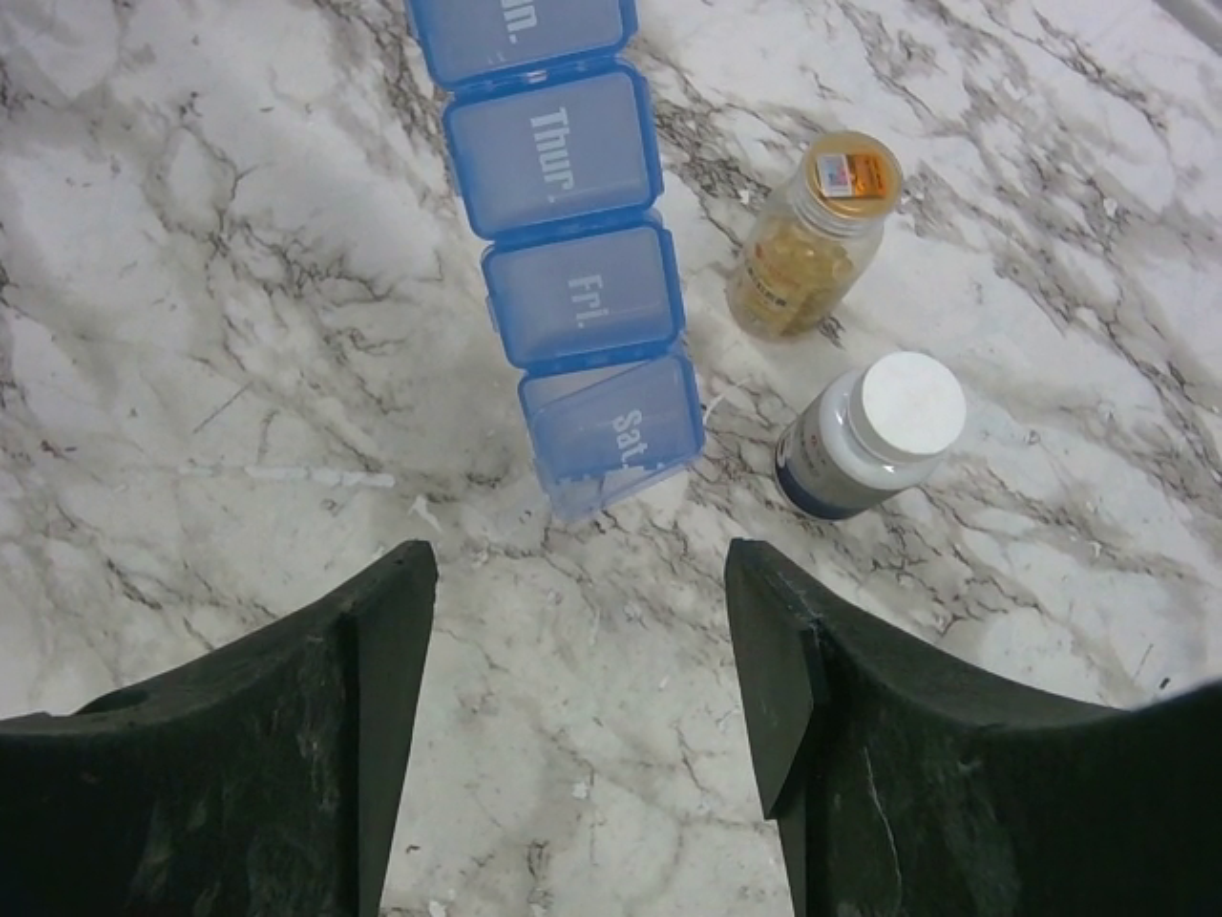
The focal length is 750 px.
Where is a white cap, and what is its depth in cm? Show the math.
Pixel: (909, 405)
Opposite edges: (868, 448), (947, 368)
Apparent size = sqrt((947 - 868)^2 + (448 - 368)^2) = 112 px
Physical size: about 4.1 cm
Depth = focal length * physical size / apparent size = 750 * 4.1 / 112 = 27.5 cm
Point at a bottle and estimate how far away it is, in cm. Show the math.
Pixel: (881, 428)
Opposite edges: (841, 378), (896, 491)
Apparent size = sqrt((896 - 841)^2 + (491 - 378)^2) = 126 px
Physical size: about 4.7 cm
Depth = focal length * physical size / apparent size = 750 * 4.7 / 126 = 28.0 cm
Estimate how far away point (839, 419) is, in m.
0.28
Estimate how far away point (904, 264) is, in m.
0.38
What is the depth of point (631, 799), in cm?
29.6
